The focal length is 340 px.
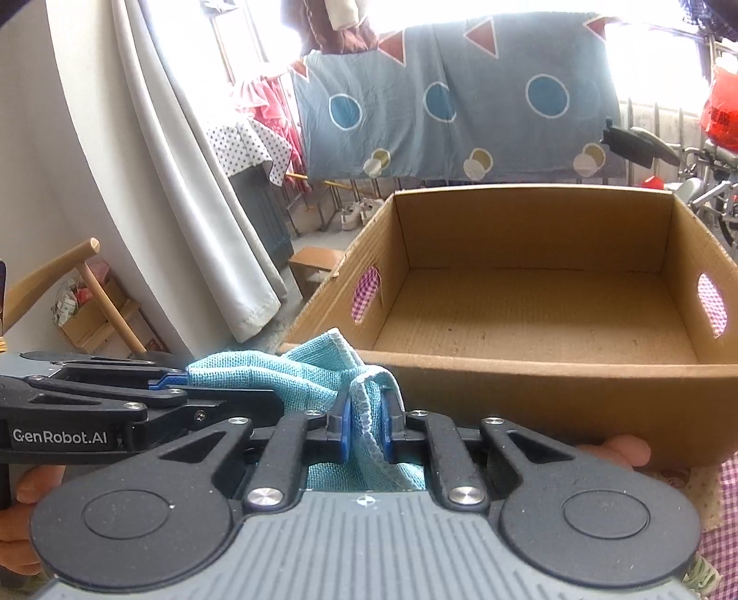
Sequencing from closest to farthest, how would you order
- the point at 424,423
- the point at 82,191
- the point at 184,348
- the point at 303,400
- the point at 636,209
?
the point at 424,423 < the point at 303,400 < the point at 636,209 < the point at 82,191 < the point at 184,348

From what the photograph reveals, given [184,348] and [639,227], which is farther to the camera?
[184,348]

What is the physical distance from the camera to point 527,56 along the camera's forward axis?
3.555 ft

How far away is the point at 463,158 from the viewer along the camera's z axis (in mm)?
1562

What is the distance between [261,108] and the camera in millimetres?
1694

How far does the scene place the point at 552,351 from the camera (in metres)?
0.293

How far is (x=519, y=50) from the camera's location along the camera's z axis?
3.541 feet

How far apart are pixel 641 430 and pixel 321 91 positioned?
1.982 meters

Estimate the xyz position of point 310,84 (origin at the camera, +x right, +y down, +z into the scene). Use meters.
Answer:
(-0.318, -1.278, 1.586)

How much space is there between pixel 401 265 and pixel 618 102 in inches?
61.04

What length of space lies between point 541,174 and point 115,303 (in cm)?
194.9

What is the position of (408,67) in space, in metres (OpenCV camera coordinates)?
(0.199, -1.202, 1.348)

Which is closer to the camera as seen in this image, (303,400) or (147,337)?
(303,400)

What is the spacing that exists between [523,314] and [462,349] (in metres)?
0.083

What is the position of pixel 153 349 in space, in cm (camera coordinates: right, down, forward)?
(-85.4, 13.8, 118.4)

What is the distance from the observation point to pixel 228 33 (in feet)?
5.191

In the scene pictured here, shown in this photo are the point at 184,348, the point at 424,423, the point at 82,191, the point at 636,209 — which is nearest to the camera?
the point at 424,423

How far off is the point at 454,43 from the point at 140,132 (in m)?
1.356

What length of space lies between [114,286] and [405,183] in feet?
5.010

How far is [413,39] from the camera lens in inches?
48.70

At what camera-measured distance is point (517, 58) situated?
1.112 m

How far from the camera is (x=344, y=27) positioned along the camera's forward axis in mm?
920

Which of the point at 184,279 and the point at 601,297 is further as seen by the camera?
the point at 184,279
